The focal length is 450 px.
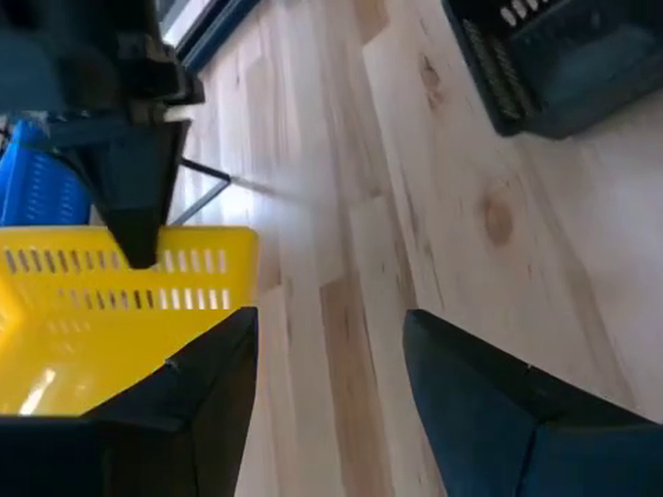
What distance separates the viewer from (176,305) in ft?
0.76

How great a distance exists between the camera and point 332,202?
38.9cm

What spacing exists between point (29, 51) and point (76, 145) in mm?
63

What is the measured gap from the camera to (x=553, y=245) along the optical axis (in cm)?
25.6

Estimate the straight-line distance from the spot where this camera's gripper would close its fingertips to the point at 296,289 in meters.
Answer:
0.29

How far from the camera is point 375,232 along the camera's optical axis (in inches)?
13.68

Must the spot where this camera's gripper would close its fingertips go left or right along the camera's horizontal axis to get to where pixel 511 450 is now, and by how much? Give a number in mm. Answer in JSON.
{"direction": "right", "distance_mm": 24}

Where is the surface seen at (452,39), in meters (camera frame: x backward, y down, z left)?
(-0.338, -0.155, -0.089)

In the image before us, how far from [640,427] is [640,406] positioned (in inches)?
8.15

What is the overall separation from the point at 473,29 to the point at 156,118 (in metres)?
0.20

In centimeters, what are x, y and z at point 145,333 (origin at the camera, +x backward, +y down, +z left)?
(-23.9, 4.7, 10.3)

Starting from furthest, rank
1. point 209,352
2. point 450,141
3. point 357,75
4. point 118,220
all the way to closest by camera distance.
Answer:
point 357,75 > point 450,141 > point 118,220 > point 209,352

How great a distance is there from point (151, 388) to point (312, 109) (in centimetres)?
40.7

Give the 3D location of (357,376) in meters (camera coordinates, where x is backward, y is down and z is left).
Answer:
(-0.328, 0.093, -0.018)

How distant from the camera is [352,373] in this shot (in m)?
0.33

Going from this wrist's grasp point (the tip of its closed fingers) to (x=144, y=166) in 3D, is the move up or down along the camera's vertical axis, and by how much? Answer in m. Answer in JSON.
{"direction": "up", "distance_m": 0.056}

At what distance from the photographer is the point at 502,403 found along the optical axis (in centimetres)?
6.8

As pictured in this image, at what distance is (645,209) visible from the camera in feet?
0.75

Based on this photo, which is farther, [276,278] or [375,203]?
[276,278]

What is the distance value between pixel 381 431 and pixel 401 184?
6.96 inches

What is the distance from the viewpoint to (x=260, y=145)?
49.3 cm

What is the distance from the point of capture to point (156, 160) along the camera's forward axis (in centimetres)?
18.6

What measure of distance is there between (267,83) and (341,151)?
0.18 metres

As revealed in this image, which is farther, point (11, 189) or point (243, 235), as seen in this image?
point (11, 189)

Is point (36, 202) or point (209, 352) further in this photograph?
point (36, 202)

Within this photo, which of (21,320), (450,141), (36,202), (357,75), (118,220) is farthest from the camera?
(357,75)

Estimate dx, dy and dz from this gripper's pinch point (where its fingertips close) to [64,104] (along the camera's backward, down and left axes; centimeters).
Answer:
(-2.2, -6.5, 8.5)
